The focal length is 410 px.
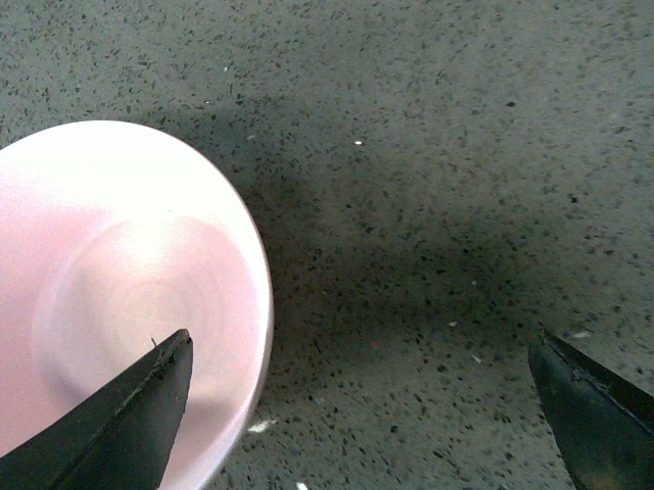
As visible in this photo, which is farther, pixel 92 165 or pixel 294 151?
pixel 294 151

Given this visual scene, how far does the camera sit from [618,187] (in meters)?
0.135

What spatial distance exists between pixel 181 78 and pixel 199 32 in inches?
0.87

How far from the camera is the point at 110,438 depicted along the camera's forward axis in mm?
68

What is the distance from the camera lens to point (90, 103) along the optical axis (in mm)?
169

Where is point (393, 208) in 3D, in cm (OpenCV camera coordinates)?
(2.3, -1.5, 14.4)

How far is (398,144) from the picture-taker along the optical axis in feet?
0.486

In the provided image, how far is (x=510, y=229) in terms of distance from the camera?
137 mm

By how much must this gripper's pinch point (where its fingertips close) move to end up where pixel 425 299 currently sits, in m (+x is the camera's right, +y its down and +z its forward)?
(0.025, -0.006, 0.036)

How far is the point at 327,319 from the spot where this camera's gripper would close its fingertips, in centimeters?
4.0

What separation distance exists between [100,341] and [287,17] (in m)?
0.146

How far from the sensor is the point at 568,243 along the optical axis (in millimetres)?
134

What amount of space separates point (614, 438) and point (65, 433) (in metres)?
0.095

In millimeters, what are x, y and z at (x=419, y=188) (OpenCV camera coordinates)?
(33, -22, 144)

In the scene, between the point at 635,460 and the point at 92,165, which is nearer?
the point at 635,460

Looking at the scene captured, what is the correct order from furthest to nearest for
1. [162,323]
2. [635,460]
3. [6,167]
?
1. [162,323]
2. [6,167]
3. [635,460]

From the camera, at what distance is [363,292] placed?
14.0 centimetres

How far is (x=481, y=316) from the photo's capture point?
13.3 cm

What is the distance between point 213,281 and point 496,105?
0.393 feet

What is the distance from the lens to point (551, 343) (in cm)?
9.4

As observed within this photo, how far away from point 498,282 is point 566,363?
51 mm

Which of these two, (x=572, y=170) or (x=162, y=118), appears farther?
(x=162, y=118)

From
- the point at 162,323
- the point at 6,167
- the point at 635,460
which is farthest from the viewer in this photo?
the point at 162,323

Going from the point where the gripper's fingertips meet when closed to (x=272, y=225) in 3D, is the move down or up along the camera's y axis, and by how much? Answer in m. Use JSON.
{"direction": "up", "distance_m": 0.032}

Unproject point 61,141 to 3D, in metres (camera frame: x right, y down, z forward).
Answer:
(-0.079, -0.032, 0.119)

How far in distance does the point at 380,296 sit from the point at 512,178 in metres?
0.062

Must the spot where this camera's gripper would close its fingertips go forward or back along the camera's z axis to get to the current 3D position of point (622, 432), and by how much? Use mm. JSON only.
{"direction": "back", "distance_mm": 28}
